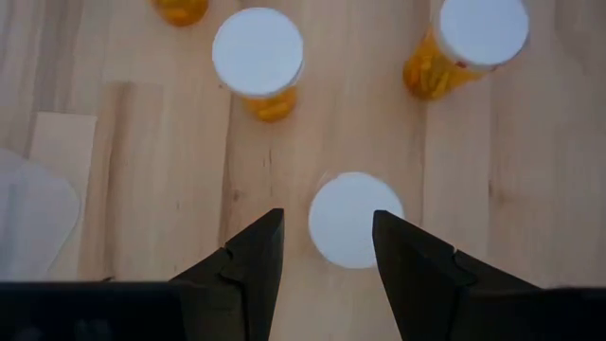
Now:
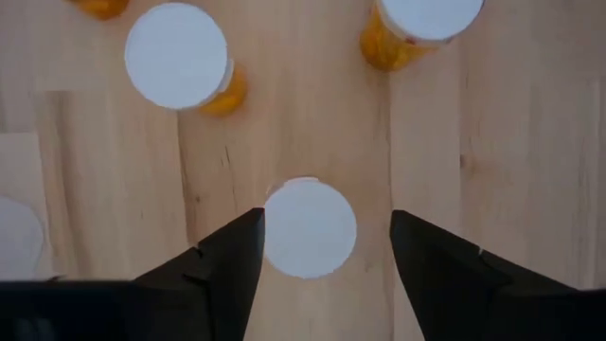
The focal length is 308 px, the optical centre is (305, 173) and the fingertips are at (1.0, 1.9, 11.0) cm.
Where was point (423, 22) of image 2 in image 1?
[475, 46]
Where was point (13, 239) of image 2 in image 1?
[49, 216]
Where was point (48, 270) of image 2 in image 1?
[74, 256]
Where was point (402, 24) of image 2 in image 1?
[456, 47]
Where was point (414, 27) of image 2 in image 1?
[465, 51]
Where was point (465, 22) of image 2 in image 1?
[511, 52]
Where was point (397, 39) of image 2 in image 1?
[447, 62]
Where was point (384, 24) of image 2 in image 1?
[438, 47]
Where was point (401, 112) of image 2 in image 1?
[435, 137]
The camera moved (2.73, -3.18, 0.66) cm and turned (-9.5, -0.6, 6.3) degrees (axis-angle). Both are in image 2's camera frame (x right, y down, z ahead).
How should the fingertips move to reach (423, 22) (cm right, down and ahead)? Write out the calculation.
In image 1: (475, 46)
Lens distortion: small
With the camera's turn undone = (475, 46) rotated by (9.5, 0.6, -6.3) degrees = (476, -41)
Shift in y = -41 - 22 = -63 px
Pixels from centre = -41 - 173 = -214 px
Depth = (focal length · move down - pixels from centre · move ahead) / shift = (308 · (-3.18) - (-214) · 0.66) / (-63) = (-979.44 - (-141.24)) / (-63) = -838.2 / (-63) = 13.3 cm
Right of the camera = (x - centre x) · depth / focal length = (423 - 305) · 13.3 / 308 = 5.1 cm
Down from the camera = (y - centre y) · depth / focal length = (22 - 173) · 13.3 / 308 = -6.5 cm
From the fingertips = (right, down, depth) - fingertips = (5.1, -6.5, 13.3) - (1.0, 1.9, 11.0) = (4.1, -8.4, 2.3) cm
Between the fingers? no
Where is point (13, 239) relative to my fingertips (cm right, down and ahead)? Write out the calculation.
In image 1: (49, 216)
Lens distortion: small
With the camera's turn undone = (49, 216) rotated by (9.5, 0.6, -6.3) degrees = (62, 192)
Shift in x = 62 - 13 = 49 px
Pixels from centre = 62 - 305 = -243 px
Depth = (focal length · move right - pixels from centre · move ahead) / shift = (308 · 2.73 - (-243) · 0.66) / 49 = (840.84 - (-160.38)) / 49 = 1001.22 / 49 = 20.4 cm
Right of the camera ≈ -19.6 cm
Down from the camera ≈ 4.4 cm
From the fingertips = (right, down, depth) - fingertips = (-19.6, 4.4, 20.4) - (1.0, 1.9, 11.0) = (-20.6, 2.5, 9.4) cm
Between the fingers? no
